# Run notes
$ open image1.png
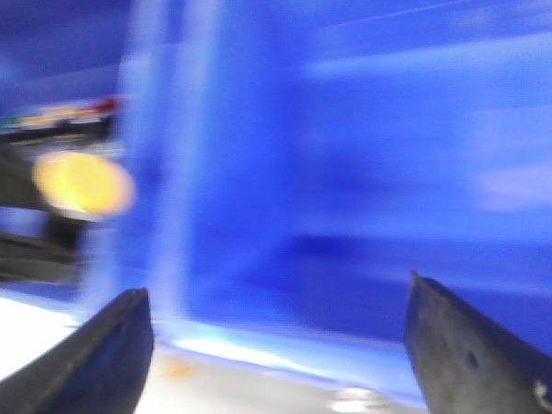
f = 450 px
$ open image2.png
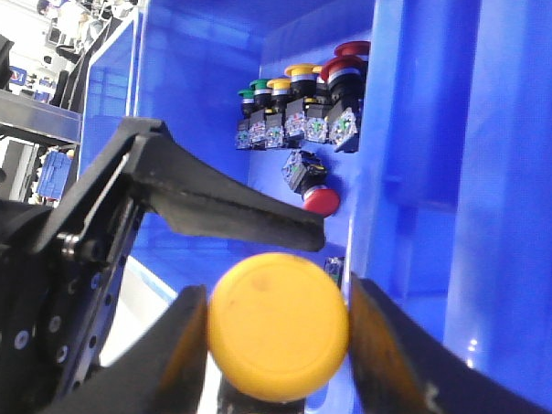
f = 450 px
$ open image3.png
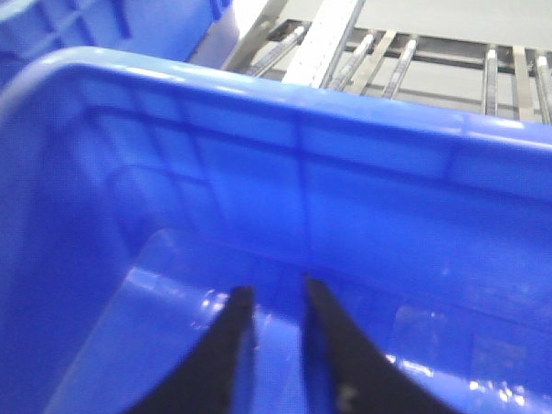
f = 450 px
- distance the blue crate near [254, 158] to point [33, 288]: 6 inches
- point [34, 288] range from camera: 10 inches
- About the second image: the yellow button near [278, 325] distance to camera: 4 inches
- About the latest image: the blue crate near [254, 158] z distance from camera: 9 inches
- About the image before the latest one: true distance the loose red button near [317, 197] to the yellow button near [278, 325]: 13 inches
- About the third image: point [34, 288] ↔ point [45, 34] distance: 7 inches
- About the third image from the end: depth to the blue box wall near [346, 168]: 16 inches
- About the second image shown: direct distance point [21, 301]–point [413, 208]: 6 inches
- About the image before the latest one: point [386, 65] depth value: 7 inches
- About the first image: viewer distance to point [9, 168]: 9 inches
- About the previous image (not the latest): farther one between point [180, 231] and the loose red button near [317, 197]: the loose red button near [317, 197]
